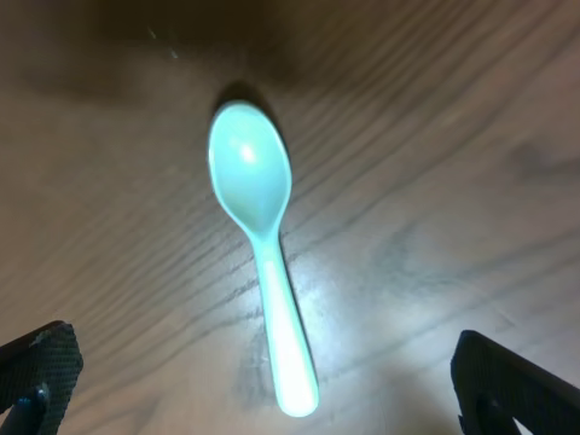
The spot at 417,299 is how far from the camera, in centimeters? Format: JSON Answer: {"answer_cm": 19.4}
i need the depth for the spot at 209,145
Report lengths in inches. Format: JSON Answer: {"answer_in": 6.1}
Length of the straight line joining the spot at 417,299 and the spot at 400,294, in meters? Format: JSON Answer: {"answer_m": 0.009}
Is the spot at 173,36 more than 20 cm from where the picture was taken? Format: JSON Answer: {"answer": false}
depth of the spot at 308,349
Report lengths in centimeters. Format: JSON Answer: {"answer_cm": 19.9}
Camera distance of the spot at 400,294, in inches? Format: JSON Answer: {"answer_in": 7.6}
